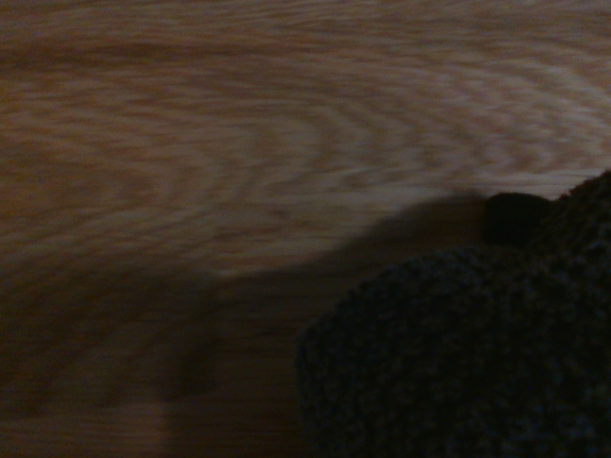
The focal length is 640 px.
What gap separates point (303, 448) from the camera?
0.166 meters

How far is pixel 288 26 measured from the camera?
18.8cm

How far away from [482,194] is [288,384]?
7.6 centimetres

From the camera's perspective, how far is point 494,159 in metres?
0.185

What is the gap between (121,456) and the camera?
6.37 inches

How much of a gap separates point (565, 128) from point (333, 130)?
0.069 metres

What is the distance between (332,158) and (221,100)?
35mm

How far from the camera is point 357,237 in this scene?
177 millimetres

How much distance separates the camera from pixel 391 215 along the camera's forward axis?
0.589 ft

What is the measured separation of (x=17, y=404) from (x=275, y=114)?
10.1 centimetres

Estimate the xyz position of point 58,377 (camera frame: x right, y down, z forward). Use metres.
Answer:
(-0.062, 0.037, 0.164)

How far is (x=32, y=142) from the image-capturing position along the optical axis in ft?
0.573

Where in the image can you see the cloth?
[482,366]

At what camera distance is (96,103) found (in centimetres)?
17.8

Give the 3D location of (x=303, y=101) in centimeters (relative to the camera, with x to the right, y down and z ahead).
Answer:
(-0.1, -3.6, 18.3)
